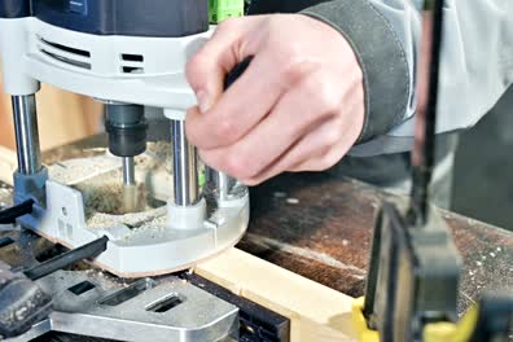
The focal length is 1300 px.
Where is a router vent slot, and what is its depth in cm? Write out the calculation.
Pixel: (65, 53)
Endpoints: (38, 44), (91, 64)
Apparent span = √((91 - 38)² + (64 - 44)²) = 57 px
Real span ≈ 3.4 cm
Depth = focal length × real span / apparent span = 1300 × 3.4 / 57 = 77.5 cm
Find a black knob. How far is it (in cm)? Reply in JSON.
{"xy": [17, 307], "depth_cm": 72.2}
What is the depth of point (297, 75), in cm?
69.8
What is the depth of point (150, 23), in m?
0.742
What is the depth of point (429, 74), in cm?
57.7
